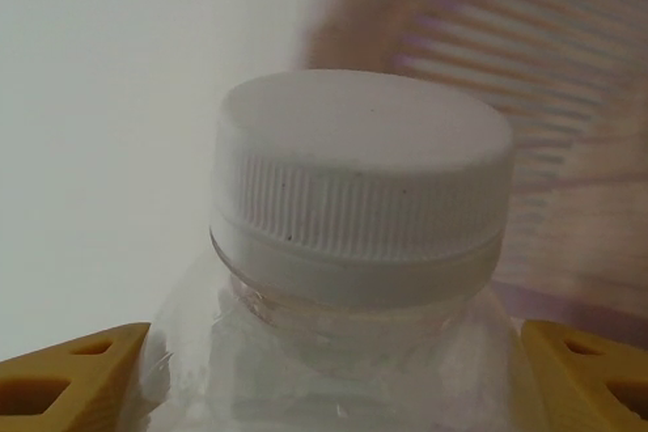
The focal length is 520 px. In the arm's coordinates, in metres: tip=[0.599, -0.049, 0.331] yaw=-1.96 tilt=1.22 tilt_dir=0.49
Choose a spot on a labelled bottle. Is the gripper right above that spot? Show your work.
Labelled bottle: pixel (339, 344)
Spot straight below the gripper: (338, 350)
Offset right in the picture ~ 0.011 m
Offset up in the picture ~ 0.002 m
Picture right, in the arm's axes = (cos(yaw), sin(yaw)) = (cos(-1.96), sin(-1.96)) = (-0.379, -0.925)
Picture up, in the arm's axes = (-sin(yaw), cos(yaw)) = (0.925, -0.379)
Move = offset right * picture right + offset up * picture up = 0.011 * (-0.379, -0.925) + 0.002 * (0.925, -0.379) = (-0.002, -0.011) m
New position = tip + move = (0.599, -0.049) + (-0.002, -0.011) = (0.597, -0.060) m
Distance to move = sqrt((-0.002)**2 + (-0.011)**2) = 0.011 m
Lined up (within 0.02 m)? 0.011 < 0.02, so yes
